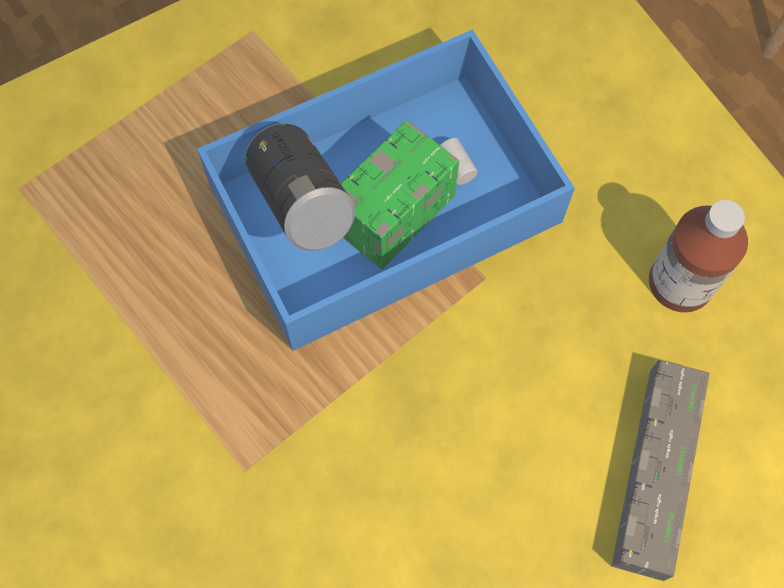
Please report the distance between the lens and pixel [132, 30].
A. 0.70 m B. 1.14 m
B.
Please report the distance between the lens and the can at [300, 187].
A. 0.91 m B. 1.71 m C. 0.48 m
A.
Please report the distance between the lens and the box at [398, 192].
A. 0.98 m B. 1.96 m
A.
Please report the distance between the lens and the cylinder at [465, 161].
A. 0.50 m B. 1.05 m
B.
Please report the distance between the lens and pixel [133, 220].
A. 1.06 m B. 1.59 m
A.
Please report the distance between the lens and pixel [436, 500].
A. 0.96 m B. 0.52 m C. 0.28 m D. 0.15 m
A.
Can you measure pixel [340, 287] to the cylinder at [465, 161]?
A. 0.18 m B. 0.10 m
A.
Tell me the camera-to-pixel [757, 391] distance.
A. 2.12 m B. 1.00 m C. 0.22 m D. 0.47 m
B.
